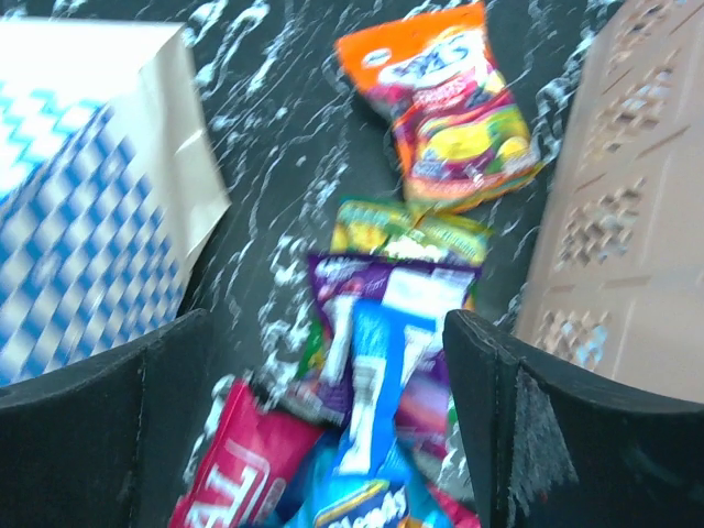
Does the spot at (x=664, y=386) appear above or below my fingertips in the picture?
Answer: below
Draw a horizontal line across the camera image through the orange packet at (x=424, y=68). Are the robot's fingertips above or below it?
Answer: below
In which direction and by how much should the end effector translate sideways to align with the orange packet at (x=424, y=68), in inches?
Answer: right 2.8
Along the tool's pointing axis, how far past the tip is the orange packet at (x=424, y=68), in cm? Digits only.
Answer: 27.2
